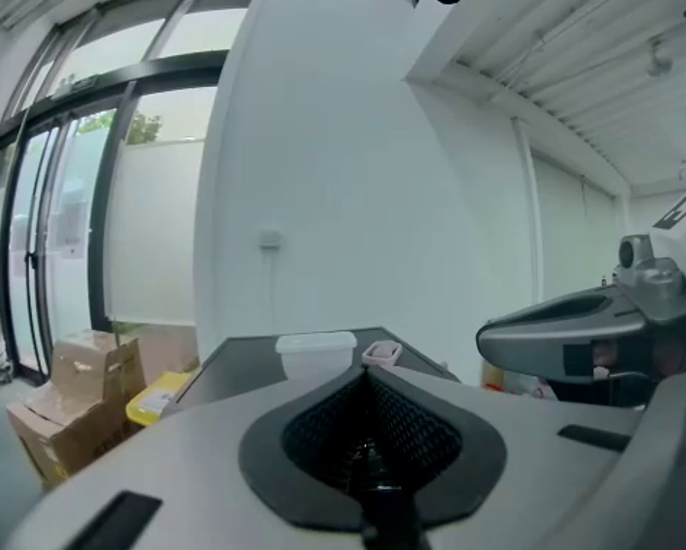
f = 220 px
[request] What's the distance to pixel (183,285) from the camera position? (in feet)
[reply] 4.2 ft
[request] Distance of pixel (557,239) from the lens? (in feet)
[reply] 5.6 ft
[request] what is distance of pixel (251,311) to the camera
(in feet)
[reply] 3.5 ft
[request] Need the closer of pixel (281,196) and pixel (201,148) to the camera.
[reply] Pixel (281,196)
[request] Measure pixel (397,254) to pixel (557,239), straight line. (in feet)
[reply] 6.9 ft
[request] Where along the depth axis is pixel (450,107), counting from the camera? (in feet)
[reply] 4.0 ft
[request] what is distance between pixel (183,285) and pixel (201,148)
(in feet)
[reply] 3.1 ft
